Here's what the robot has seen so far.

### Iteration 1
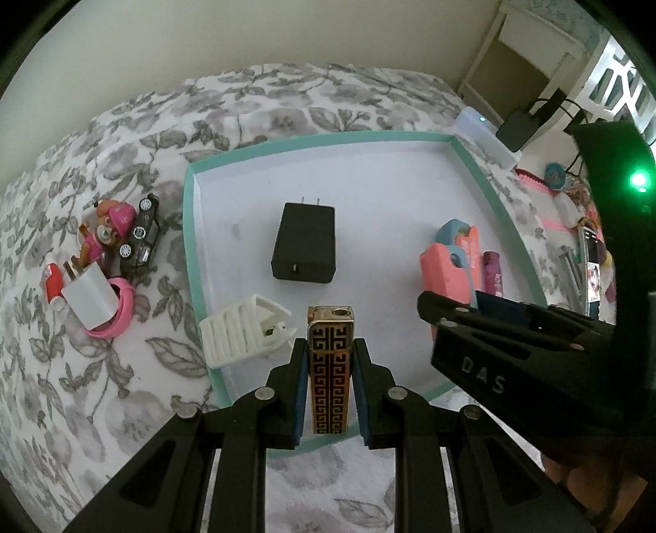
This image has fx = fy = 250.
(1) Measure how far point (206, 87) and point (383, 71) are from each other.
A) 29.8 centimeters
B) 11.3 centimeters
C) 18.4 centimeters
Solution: A) 29.8 centimeters
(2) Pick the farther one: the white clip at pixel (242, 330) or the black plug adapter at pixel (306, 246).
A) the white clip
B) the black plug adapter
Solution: B) the black plug adapter
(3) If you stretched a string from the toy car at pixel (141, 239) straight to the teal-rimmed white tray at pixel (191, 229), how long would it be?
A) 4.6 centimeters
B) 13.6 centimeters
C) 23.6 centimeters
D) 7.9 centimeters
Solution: A) 4.6 centimeters
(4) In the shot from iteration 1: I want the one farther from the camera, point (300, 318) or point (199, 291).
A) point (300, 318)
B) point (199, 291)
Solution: A) point (300, 318)
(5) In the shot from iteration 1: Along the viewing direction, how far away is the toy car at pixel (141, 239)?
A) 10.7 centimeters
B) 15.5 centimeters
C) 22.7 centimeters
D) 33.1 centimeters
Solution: B) 15.5 centimeters

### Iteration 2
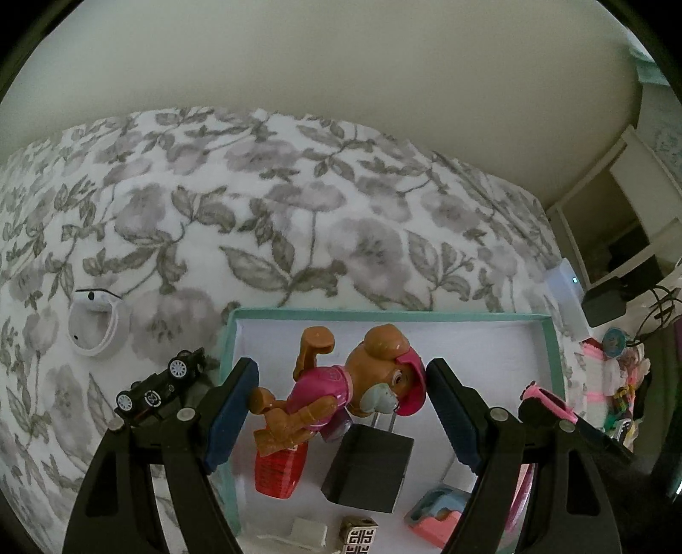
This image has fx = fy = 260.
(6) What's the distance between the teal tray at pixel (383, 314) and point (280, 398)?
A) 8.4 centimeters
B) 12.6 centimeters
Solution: A) 8.4 centimeters

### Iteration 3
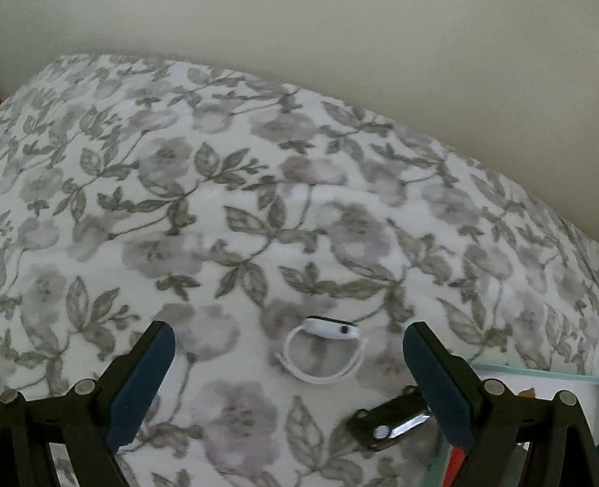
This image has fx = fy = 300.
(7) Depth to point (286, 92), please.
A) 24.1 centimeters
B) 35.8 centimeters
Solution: B) 35.8 centimeters
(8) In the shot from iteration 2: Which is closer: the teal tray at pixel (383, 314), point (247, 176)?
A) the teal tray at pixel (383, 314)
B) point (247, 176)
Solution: A) the teal tray at pixel (383, 314)
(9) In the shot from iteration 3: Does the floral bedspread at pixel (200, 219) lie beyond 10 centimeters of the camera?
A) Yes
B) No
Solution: A) Yes

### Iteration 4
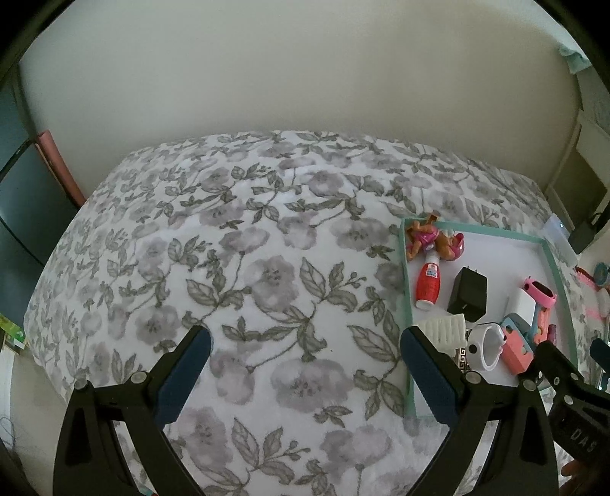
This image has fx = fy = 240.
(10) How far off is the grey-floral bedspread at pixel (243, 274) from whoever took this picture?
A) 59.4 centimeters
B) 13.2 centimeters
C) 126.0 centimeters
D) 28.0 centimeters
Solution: D) 28.0 centimeters
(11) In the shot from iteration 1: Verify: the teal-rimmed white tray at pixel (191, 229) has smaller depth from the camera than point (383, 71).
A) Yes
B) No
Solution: A) Yes
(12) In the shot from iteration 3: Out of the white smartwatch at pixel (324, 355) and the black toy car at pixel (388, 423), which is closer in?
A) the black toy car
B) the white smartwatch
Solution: A) the black toy car
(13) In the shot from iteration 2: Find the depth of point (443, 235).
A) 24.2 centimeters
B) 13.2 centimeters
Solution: A) 24.2 centimeters
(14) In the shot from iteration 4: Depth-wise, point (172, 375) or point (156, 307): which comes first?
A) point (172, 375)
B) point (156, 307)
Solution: A) point (172, 375)
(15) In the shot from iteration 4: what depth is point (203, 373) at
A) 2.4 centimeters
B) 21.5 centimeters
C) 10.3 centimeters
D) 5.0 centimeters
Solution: B) 21.5 centimeters
